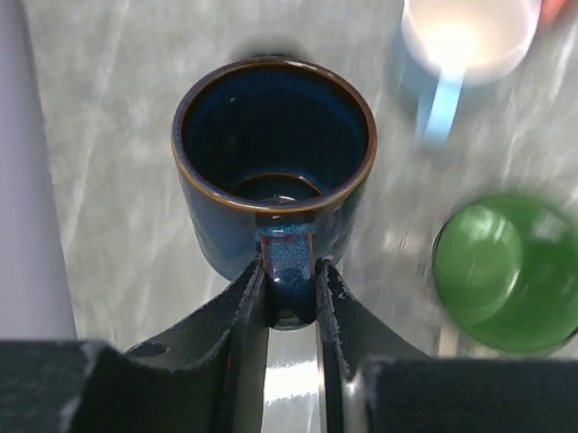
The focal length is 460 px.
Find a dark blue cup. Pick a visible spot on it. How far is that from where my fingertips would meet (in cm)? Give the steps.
Where the fingertips would meet: at (296, 267), depth ~ 14.9 cm
Dark blue cup: at (275, 135), depth ~ 18.2 cm
Ahead = object depth - fingertip depth = 18.2 - 14.9 = 3.3 cm
Right of the fingertips ~ -0.9 cm
Down from the fingertips ~ -4.9 cm
Total distance = sqrt(ahead**2 + right**2 + down**2) = sqrt(3.3**2 + (-0.9)**2 + (-4.9)**2) = 6.0 cm
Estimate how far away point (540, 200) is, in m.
0.275
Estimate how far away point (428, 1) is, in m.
0.292
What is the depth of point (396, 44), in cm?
39.4
